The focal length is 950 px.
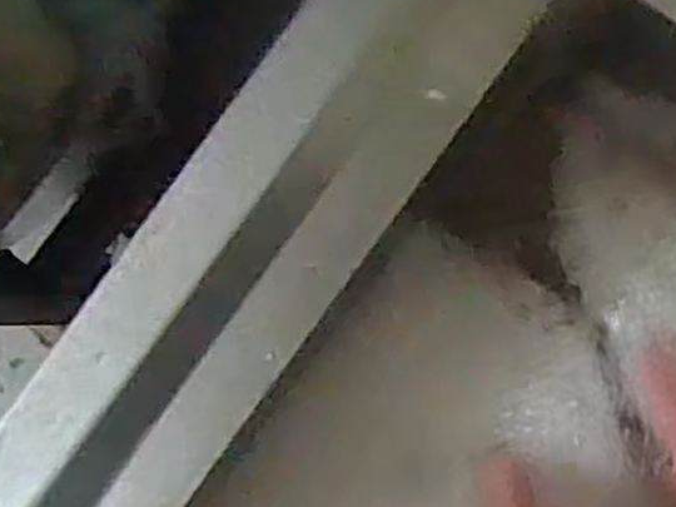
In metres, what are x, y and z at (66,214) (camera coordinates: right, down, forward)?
(-0.300, -0.044, 1.082)

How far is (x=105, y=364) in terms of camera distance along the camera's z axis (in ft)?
1.225

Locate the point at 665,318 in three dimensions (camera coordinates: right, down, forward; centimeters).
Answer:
(15.7, 3.1, 44.6)

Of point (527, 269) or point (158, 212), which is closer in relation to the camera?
point (158, 212)

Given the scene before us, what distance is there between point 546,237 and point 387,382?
4.13 inches

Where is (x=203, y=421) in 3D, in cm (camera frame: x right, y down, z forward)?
(-5.2, 6.5, 37.8)

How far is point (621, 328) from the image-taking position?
45.1 cm

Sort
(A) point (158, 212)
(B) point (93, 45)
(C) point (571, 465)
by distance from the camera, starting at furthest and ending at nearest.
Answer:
(B) point (93, 45), (C) point (571, 465), (A) point (158, 212)

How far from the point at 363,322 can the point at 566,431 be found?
0.109 metres

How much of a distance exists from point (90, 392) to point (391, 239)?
16.1cm

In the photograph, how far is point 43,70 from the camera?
0.985 m

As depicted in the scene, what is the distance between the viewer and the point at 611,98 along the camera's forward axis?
1.551 feet

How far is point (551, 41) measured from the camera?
18.19 inches

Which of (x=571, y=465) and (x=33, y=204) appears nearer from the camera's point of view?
(x=571, y=465)

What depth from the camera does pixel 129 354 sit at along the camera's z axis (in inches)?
14.65

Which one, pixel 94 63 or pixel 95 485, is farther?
pixel 94 63

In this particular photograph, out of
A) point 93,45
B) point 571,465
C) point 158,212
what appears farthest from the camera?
point 93,45

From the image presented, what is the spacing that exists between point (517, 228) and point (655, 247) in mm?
71

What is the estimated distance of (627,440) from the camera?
44.1 centimetres

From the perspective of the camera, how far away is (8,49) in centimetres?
95.1

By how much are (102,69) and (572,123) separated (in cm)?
65.8

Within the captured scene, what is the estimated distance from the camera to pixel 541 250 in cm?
45.8

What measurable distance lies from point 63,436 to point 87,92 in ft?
2.316
